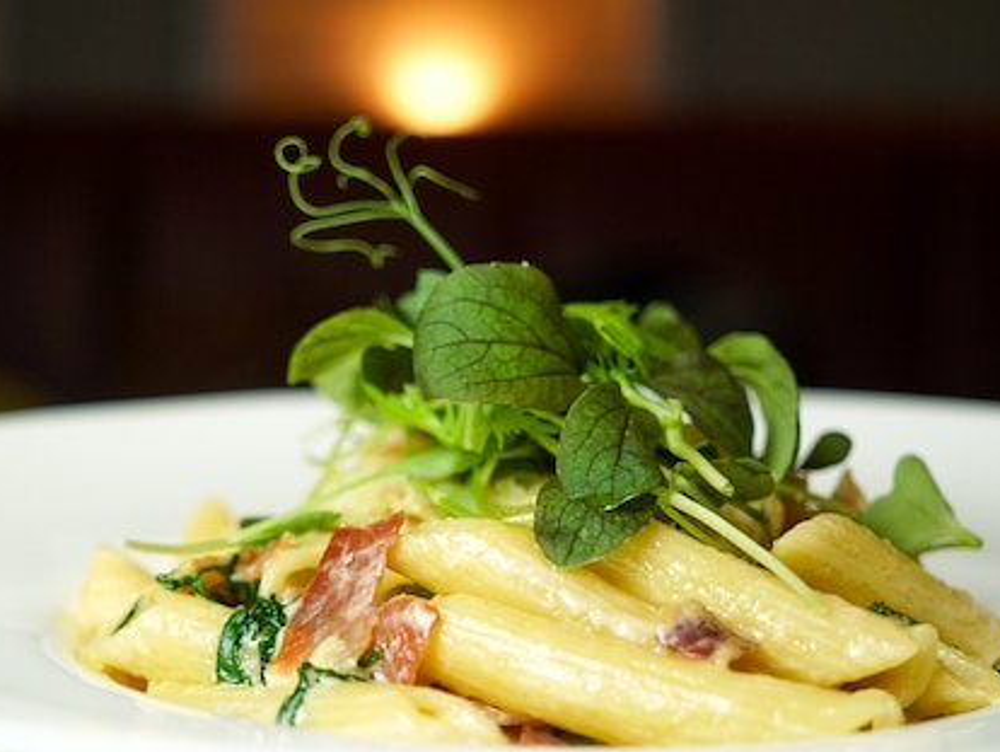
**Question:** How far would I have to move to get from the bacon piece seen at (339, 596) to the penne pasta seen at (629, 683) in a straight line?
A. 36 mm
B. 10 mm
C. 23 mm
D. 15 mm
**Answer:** A

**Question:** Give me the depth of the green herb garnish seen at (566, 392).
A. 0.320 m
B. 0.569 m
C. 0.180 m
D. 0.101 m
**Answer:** A

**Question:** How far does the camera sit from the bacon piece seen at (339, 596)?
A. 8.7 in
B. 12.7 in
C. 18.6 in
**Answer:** B

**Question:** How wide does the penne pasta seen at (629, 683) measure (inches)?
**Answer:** 0.4 in

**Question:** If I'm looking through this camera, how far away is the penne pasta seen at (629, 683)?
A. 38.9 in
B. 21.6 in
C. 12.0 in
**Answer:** C

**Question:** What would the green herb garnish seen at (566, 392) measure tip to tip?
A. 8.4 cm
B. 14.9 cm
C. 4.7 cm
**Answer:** A

